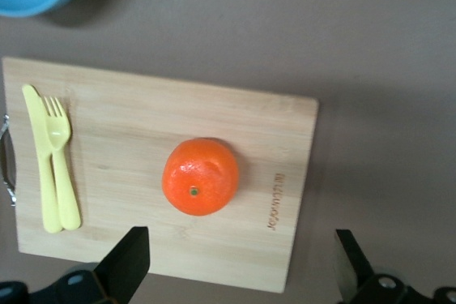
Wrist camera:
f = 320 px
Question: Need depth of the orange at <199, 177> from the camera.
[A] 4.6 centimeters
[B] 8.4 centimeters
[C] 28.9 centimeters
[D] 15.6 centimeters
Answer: C

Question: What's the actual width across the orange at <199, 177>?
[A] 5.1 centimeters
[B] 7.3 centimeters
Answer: B

